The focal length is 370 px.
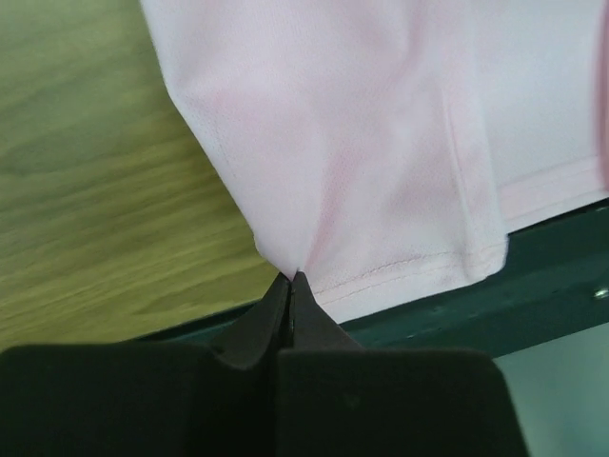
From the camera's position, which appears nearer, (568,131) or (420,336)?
(568,131)

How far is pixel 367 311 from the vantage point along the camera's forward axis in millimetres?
214

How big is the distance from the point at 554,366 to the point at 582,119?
8.99 inches

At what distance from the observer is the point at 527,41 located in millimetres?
149

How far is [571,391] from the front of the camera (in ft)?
1.129

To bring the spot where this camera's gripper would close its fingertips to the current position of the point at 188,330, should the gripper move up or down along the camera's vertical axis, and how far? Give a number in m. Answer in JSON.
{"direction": "down", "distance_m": 0.038}

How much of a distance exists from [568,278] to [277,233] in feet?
0.669

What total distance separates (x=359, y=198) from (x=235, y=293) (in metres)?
0.086

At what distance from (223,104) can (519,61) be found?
12.3 cm

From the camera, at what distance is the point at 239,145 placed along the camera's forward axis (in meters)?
0.151

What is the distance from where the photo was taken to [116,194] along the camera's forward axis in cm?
16.0

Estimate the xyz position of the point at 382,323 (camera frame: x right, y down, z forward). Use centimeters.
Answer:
(4.8, 5.8, 23.8)

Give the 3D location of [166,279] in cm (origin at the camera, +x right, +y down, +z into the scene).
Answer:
(-7.2, 2.4, 19.1)

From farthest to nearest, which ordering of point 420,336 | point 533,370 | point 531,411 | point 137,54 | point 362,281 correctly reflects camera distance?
1. point 531,411
2. point 533,370
3. point 420,336
4. point 362,281
5. point 137,54

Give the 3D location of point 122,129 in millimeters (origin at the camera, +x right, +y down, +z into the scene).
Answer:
(-72, -40, 144)

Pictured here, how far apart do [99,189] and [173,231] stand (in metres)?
0.036

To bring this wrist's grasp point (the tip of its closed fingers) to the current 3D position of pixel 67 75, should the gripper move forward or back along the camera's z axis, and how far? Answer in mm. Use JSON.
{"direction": "back", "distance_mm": 19}

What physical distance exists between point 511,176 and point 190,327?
0.191 metres

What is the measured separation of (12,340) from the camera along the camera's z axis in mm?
197

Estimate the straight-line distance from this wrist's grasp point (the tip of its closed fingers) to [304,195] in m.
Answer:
0.041

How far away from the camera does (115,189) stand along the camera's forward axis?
0.519 feet

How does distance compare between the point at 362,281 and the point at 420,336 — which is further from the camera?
the point at 420,336

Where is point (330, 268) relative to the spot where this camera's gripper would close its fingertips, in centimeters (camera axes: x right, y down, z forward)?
(1.8, -0.1, 4.1)

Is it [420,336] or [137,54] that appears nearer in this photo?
[137,54]

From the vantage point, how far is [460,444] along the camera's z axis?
0.092 ft

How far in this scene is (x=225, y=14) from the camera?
0.414ft

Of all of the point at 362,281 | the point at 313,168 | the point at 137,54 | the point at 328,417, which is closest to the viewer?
the point at 328,417
